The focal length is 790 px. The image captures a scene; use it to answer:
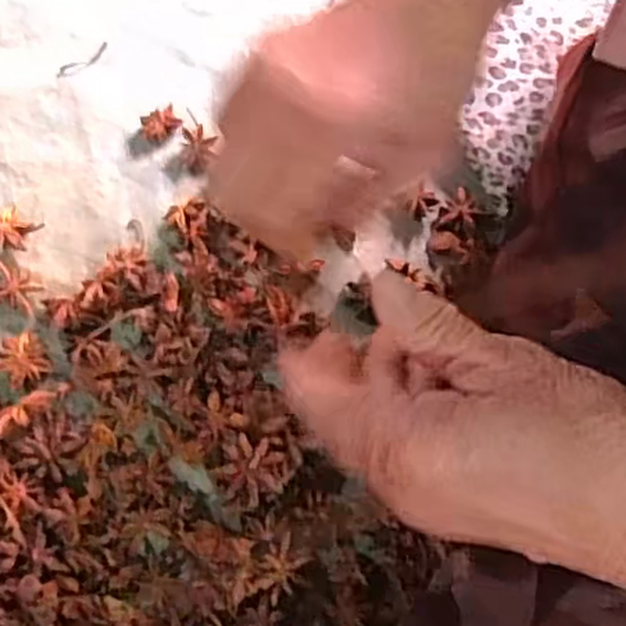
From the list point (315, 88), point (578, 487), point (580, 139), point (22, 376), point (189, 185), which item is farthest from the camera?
point (189, 185)

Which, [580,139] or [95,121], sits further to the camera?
[95,121]

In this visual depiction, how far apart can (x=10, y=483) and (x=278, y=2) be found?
0.303 m

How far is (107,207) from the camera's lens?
0.416 metres

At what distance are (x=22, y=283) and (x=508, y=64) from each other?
0.291 metres

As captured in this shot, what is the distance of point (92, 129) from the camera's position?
42.4 cm

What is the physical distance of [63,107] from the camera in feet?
1.392

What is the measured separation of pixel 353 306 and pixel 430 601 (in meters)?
0.149

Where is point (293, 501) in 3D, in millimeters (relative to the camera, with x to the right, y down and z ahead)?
(-10, 91, 387)

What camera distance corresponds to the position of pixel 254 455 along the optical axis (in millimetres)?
375

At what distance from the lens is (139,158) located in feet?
1.390

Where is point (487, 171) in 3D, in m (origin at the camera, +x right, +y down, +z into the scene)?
(0.093, -0.077, 0.436)

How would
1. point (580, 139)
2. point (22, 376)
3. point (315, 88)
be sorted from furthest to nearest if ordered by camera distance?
point (22, 376)
point (580, 139)
point (315, 88)

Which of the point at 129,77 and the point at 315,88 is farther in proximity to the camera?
the point at 129,77

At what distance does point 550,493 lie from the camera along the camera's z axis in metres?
0.243

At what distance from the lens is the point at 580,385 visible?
0.837 feet

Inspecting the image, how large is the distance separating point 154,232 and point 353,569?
7.73 inches

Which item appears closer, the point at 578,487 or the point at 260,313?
the point at 578,487

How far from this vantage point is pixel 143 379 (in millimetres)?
391

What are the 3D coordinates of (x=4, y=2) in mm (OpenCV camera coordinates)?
(-177, -179, 432)

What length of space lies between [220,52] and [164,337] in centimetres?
17.2

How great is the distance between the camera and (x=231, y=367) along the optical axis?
0.387 meters

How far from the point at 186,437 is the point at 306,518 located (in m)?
0.070
